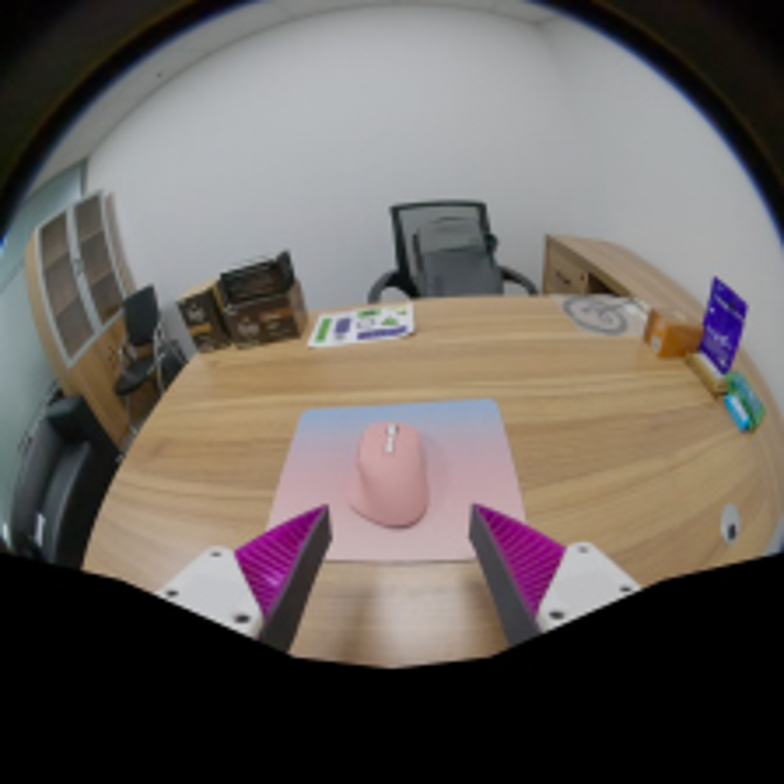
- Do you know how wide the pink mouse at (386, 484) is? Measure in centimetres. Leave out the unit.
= 6.7
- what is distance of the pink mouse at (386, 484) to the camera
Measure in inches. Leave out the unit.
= 10.8
